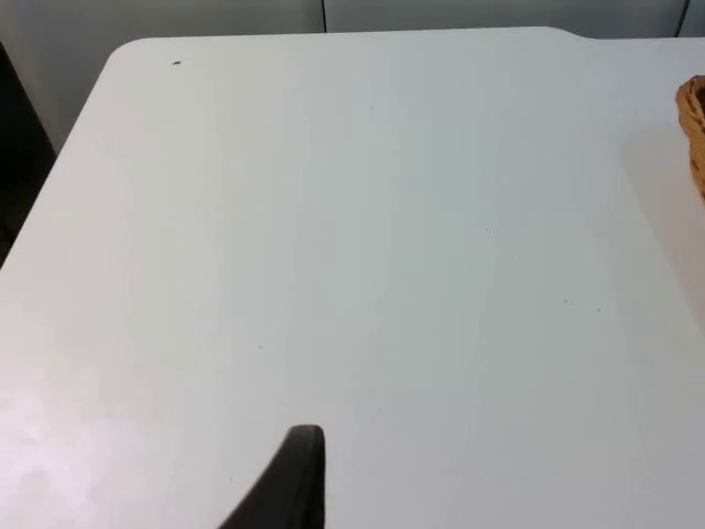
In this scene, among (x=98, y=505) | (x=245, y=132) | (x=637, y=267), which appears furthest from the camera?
(x=245, y=132)

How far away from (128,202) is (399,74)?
300 mm

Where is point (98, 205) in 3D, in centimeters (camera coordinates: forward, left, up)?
(58.0, 22.0, 6.1)

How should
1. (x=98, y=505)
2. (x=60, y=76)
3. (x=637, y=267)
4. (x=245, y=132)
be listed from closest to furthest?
1. (x=98, y=505)
2. (x=637, y=267)
3. (x=245, y=132)
4. (x=60, y=76)

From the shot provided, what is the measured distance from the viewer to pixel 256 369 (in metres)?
0.460

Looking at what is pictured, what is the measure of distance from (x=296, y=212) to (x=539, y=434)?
26.4 cm

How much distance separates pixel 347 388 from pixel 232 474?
0.091 m

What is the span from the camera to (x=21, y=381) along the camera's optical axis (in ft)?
1.515

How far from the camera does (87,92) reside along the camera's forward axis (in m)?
0.886

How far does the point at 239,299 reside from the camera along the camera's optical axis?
503 millimetres

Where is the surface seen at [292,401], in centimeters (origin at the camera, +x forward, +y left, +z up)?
(44.2, 4.2, -8.2)

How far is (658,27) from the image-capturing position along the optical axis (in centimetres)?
76.2

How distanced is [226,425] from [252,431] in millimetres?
18

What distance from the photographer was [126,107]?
67.7 centimetres

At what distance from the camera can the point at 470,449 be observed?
0.417 metres

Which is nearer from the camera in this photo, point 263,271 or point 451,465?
point 451,465

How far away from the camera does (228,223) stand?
0.558m

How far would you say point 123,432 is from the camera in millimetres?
433

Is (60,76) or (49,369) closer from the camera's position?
(49,369)

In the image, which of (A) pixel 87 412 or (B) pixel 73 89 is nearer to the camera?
(A) pixel 87 412

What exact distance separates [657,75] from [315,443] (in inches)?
26.64

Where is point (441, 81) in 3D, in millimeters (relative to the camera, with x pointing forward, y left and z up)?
(682, -85, 197)

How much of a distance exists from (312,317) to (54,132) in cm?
63.9
